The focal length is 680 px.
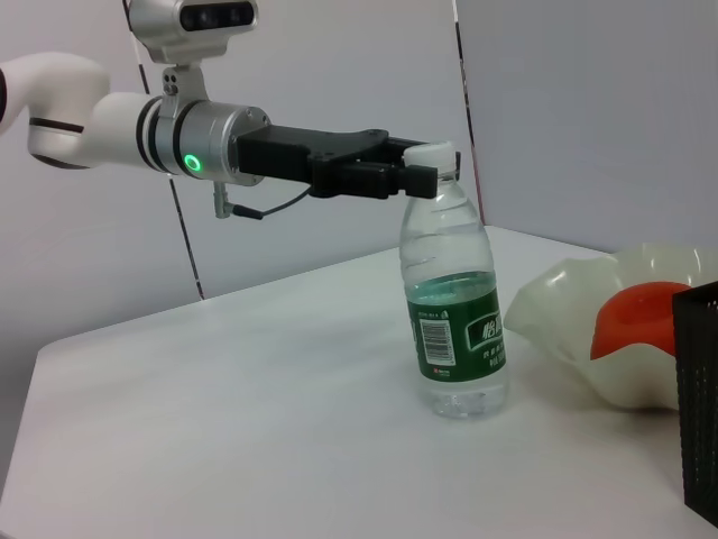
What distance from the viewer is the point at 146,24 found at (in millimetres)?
432

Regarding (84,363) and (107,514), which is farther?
(84,363)

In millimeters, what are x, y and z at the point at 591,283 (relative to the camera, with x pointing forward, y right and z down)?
(536, 177, 10)

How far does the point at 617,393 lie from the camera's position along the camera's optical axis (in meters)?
0.408

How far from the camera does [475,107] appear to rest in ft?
2.969

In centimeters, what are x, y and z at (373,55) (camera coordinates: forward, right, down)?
(86.4, 0.8, -27.3)

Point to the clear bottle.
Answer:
(453, 326)

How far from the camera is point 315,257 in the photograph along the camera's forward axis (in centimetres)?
90.6

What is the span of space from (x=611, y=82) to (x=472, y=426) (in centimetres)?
40.3

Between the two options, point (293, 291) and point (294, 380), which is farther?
point (293, 291)

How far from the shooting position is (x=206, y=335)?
0.714 m

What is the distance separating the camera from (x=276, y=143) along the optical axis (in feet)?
1.432

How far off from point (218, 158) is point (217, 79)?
39.6 centimetres

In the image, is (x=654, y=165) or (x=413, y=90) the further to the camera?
(x=413, y=90)

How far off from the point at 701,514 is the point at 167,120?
1.297ft

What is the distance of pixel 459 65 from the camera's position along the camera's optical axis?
0.903 metres

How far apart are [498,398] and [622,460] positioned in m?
0.088

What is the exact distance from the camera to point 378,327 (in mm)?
648
